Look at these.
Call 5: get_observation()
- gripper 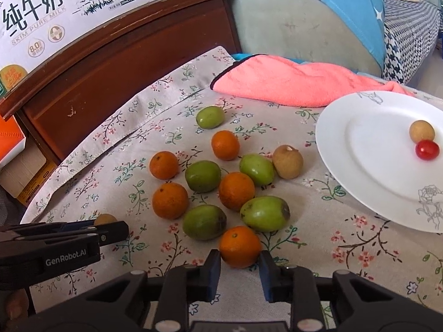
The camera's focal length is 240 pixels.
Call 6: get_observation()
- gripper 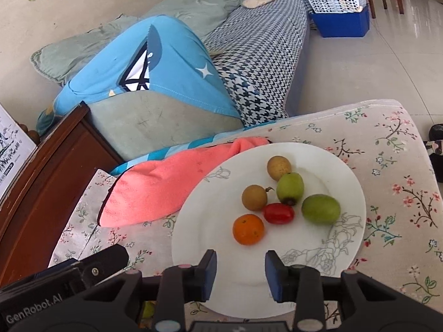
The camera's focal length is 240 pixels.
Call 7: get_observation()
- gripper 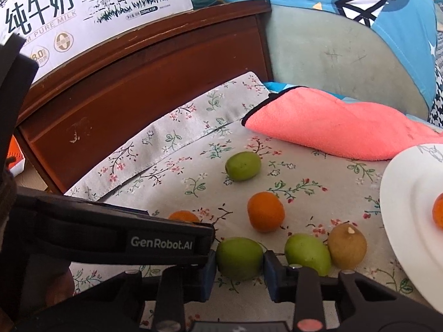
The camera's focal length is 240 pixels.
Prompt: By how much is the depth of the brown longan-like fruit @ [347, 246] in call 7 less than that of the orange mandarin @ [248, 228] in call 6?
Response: 7.9 cm

